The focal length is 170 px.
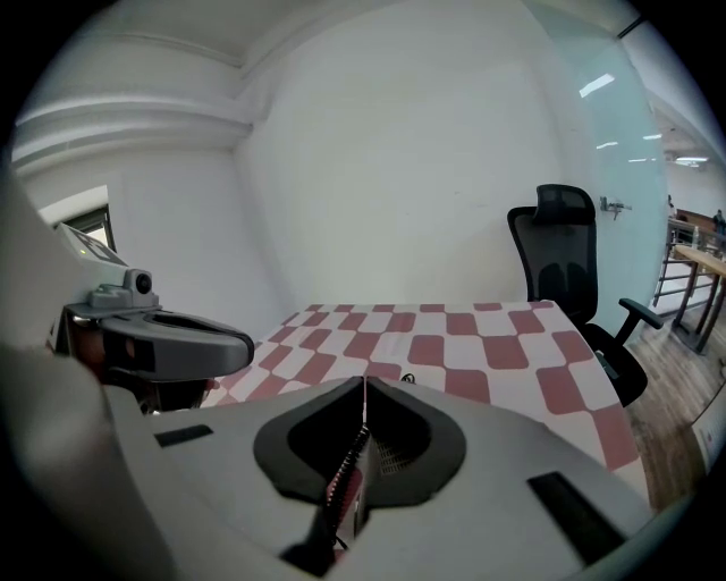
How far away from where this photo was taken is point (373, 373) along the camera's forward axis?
283 mm

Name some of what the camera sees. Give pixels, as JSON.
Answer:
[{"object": "cord", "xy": [337, 485]}]

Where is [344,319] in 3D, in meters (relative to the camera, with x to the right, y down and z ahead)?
(-0.060, 0.083, 0.487)

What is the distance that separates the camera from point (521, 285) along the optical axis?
0.768 m

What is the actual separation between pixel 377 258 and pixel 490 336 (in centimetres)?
81.5

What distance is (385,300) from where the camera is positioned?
3.694 ft

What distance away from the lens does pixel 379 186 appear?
0.851 meters

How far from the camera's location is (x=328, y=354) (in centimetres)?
35.7

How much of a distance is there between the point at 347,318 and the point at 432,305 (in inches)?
9.46

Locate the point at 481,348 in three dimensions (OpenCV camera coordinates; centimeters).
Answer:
(21.0, 10.5, 26.6)

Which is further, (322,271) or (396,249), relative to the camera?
(322,271)

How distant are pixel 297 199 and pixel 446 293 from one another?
113.3cm

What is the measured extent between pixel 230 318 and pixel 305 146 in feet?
4.257

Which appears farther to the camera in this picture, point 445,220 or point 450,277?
point 450,277

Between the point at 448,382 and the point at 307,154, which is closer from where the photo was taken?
the point at 448,382

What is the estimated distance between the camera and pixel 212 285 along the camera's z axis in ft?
3.199

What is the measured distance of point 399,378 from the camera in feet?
0.856

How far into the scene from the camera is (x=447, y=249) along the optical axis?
86.6cm
